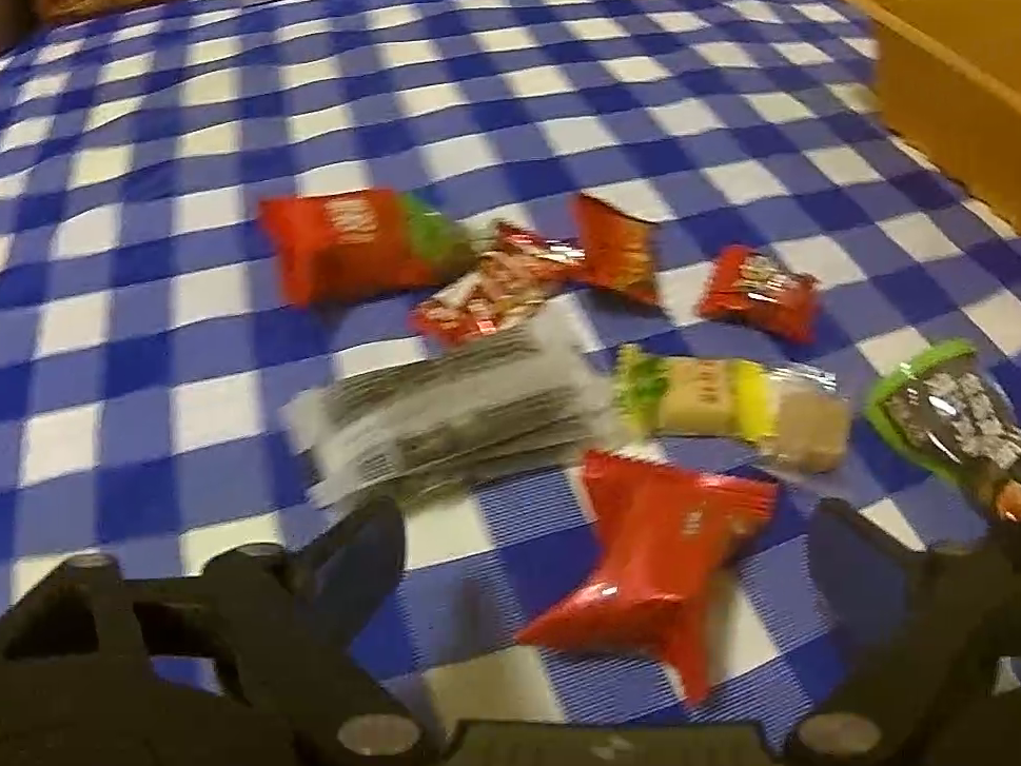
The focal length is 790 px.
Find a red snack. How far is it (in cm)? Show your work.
Location: (750, 291)
Endpoints: (710, 278), (817, 306)
Size in the image = sqrt((817 - 710)**2 + (306 - 278)**2) = 111 px
Actual size ~ 3.8 cm
Distance = focal length * actual size / size in the image = 790 * 3.8 / 111 = 27.0 cm
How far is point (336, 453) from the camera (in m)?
0.19
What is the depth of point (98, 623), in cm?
7.1
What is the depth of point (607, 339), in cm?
25.7
